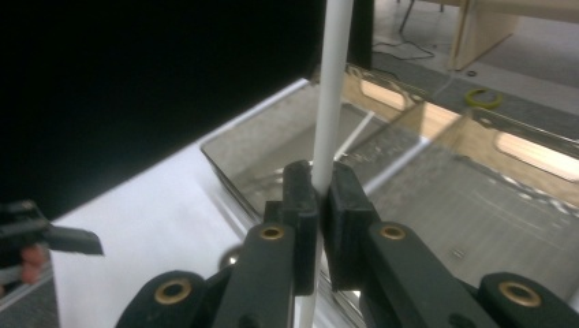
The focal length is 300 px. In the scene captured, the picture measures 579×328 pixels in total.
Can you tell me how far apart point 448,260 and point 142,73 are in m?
1.180

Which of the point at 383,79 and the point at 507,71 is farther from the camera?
the point at 507,71

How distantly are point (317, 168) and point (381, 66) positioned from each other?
1970 millimetres

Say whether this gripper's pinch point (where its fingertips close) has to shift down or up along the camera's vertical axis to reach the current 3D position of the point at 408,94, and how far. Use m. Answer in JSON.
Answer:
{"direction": "up", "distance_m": 0.099}

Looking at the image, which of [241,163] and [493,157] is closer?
[493,157]

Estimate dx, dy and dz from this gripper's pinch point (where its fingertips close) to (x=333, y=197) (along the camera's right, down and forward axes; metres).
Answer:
(0.004, 0.003, -0.029)

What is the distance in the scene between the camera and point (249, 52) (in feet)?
4.488

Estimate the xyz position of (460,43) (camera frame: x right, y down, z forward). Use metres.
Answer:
(0.908, -0.642, 1.559)

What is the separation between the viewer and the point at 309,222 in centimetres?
7.6

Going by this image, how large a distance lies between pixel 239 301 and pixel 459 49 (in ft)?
6.261

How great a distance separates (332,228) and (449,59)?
1.932 meters

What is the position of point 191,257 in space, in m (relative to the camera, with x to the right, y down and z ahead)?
(-0.117, 0.113, 0.357)

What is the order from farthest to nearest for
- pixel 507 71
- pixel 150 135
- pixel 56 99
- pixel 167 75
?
pixel 507 71 > pixel 150 135 > pixel 167 75 > pixel 56 99

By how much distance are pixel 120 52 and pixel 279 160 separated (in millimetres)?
912

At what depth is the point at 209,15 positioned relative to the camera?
1.164 meters

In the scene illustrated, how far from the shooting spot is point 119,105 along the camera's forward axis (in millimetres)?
1136

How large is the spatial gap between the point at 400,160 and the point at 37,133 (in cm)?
119.4

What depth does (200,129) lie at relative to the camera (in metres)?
1.431

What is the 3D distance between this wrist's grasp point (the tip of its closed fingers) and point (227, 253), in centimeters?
26.7

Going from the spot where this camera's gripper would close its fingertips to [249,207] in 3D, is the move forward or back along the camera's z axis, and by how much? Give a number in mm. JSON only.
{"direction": "forward", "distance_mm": 194}

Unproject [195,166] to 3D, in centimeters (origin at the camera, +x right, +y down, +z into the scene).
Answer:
(-14.8, 0.3, 47.3)

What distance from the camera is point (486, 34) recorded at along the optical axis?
1659 millimetres

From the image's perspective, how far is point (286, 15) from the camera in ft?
4.548

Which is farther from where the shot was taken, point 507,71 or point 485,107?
point 507,71

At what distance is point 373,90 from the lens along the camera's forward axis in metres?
0.447

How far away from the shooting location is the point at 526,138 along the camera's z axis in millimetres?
309

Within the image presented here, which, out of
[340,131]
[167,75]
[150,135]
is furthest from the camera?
[150,135]
